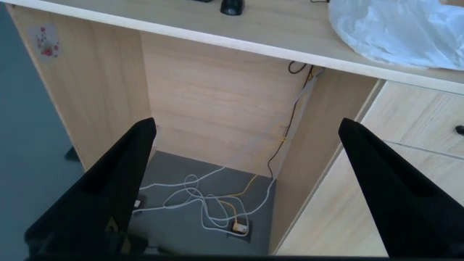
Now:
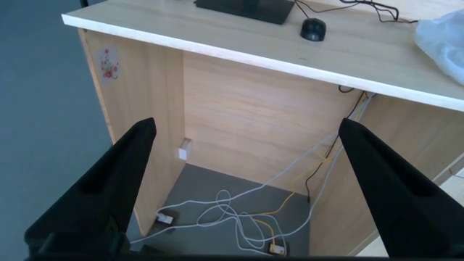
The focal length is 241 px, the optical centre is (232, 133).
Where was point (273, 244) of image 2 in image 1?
[236, 223]
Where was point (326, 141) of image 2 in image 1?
[283, 122]
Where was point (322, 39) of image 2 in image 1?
[239, 13]
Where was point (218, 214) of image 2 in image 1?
[185, 197]
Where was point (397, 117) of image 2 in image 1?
[330, 92]
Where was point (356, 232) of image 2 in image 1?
[299, 202]
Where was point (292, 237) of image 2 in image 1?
[254, 215]
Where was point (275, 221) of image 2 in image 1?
[240, 202]
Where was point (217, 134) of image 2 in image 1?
[181, 119]
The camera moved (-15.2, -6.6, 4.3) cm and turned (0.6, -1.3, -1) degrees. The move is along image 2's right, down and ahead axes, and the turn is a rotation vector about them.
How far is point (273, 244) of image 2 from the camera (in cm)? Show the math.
Match in image 1: (236, 223)
Lens distortion: small
Corrected for the turn = (236, 223) rotated by (-0.6, 1.3, 1) degrees = (240, 226)
Shift in x = 240 - 273 = -33 px
Pixels from centre = 240 - 232 = 8 px
Depth = (focal length * move right - pixels from centre * move ahead) / shift = (241 * (-15.2) - 8 * 4.3) / (-33) = (-3663.2 - 34.4) / (-33) = -3697.6 / (-33) = 112.0 cm
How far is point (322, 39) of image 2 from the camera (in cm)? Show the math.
Match in image 1: (239, 13)
Lens distortion: small
Corrected for the turn = (239, 13) rotated by (-0.6, 1.3, 1) degrees = (246, 16)
Shift in x = 246 - 322 = -76 px
Pixels from centre = 246 - 232 = 14 px
Depth = (focal length * move right - pixels from centre * move ahead) / shift = (241 * (-15.2) - 14 * 4.3) / (-76) = (-3663.2 - 60.2) / (-76) = -3723.4 / (-76) = 49.0 cm
